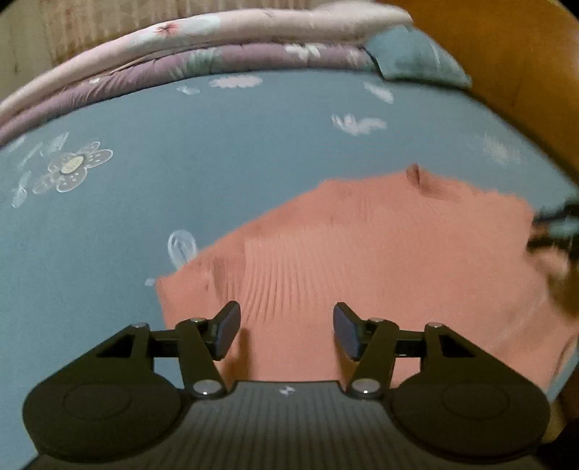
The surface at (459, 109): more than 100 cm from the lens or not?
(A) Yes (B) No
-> (B) No
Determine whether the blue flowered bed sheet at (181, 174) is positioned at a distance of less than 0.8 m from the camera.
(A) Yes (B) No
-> (A) Yes
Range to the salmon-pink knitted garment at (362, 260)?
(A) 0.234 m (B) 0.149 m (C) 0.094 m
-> (A) 0.234 m
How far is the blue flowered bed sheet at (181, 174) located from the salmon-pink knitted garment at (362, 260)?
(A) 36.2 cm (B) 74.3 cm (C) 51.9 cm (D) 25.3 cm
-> (D) 25.3 cm
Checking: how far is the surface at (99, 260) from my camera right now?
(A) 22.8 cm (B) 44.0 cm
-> (A) 22.8 cm
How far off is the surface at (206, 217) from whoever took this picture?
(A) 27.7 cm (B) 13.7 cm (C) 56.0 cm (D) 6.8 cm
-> (A) 27.7 cm
